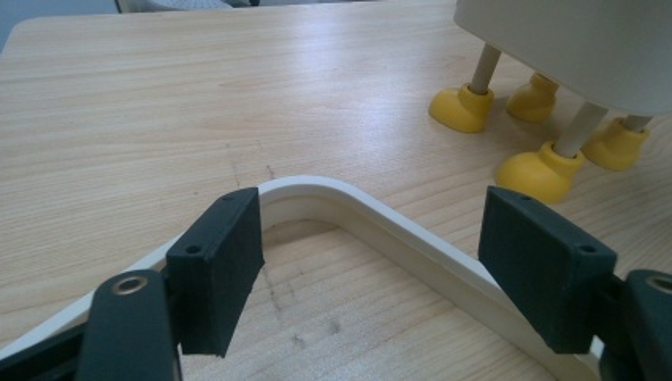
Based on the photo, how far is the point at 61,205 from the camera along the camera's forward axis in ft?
0.602

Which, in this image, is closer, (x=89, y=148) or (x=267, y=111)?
(x=89, y=148)

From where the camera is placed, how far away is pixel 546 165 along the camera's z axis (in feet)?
0.695

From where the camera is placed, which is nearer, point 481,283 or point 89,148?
point 481,283

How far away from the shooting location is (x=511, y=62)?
1.230 ft

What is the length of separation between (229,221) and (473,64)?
1.170 ft

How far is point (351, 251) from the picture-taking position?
180mm

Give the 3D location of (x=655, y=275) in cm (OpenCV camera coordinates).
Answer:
(6.1, 1.6, 6.5)

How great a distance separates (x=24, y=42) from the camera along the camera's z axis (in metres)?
0.307

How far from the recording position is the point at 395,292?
0.165 m

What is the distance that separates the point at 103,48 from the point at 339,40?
0.227 m

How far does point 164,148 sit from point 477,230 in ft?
0.662

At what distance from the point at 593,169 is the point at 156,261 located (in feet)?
0.941

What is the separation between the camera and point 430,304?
163 millimetres

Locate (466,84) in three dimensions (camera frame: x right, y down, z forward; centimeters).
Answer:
(9.9, -8.0, 26.1)

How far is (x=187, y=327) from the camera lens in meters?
0.069

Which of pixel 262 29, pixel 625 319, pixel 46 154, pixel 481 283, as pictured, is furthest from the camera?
pixel 262 29

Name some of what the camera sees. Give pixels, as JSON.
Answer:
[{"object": "ring", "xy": [381, 221]}]
